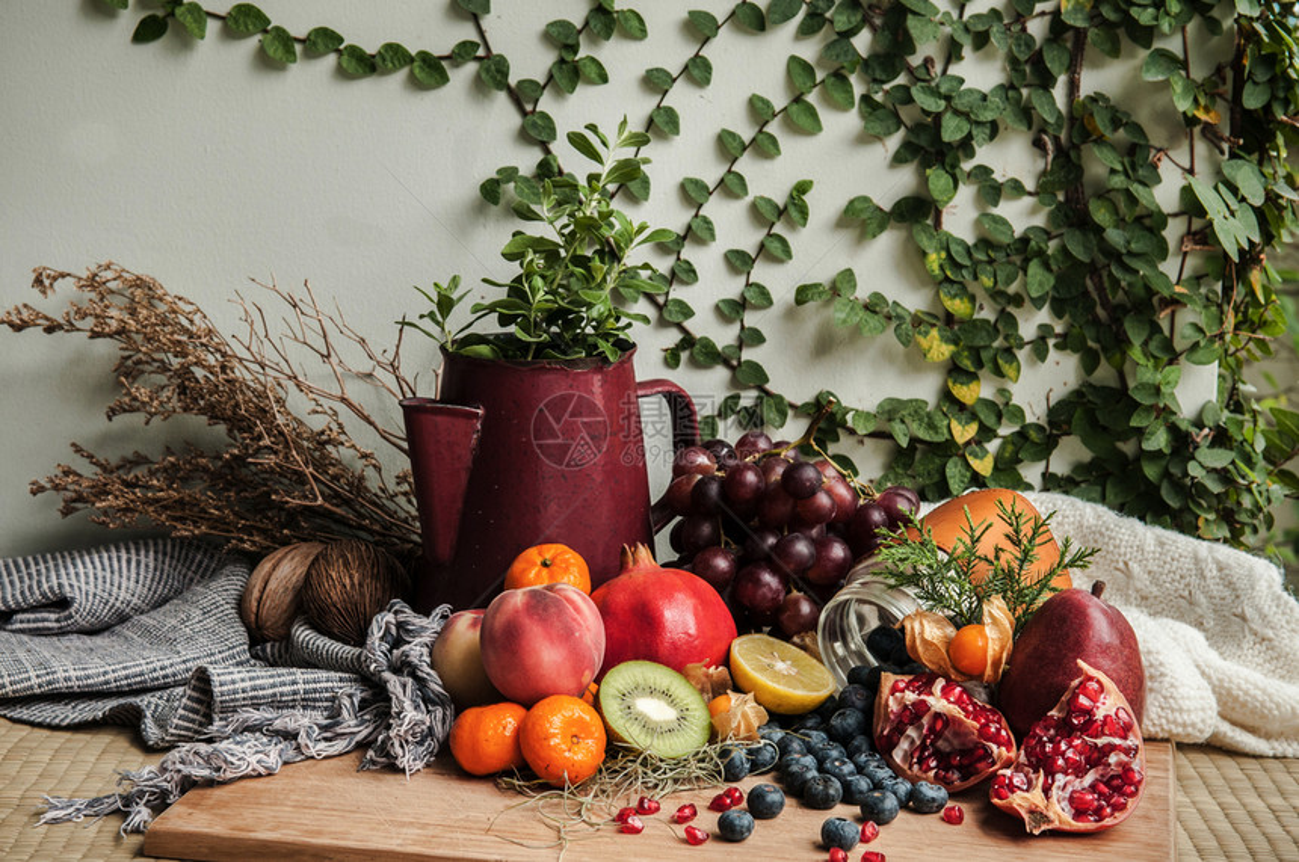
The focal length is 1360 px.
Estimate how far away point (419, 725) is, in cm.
75.0
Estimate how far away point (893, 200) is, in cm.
102.5
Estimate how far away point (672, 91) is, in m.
1.018
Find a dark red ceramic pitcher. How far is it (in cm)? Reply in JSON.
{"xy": [529, 468], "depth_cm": 84.9}
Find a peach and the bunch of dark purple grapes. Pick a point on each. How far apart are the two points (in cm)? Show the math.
Peach: pixel (543, 642), depth ≈ 73.8 cm
Bunch of dark purple grapes: pixel (775, 526), depth ≈ 88.7 cm
Offset in the image plane ≈ 14.9 cm
Depth offset = 88.7 − 73.8 = 14.9 cm
Distance = √(offset in the image plane² + depth offset²) = √(14.9² + 14.9²) = 21.1 cm
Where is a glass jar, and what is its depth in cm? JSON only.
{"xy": [858, 618], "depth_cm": 85.4}
